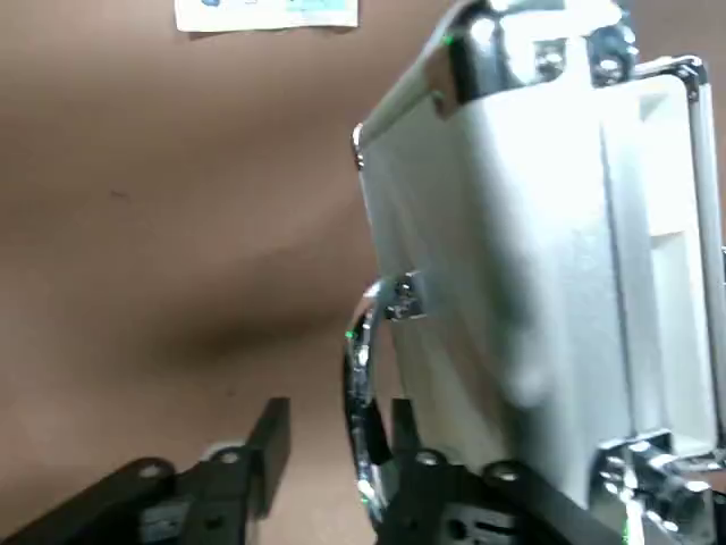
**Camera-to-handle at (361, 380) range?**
roughly 14.7cm

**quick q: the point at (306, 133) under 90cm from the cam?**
yes

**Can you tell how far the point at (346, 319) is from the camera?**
roughly 39.6cm

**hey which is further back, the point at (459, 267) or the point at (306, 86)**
the point at (306, 86)

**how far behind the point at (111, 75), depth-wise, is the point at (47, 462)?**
roughly 7.2cm

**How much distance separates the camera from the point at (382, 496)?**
roughly 12.7cm

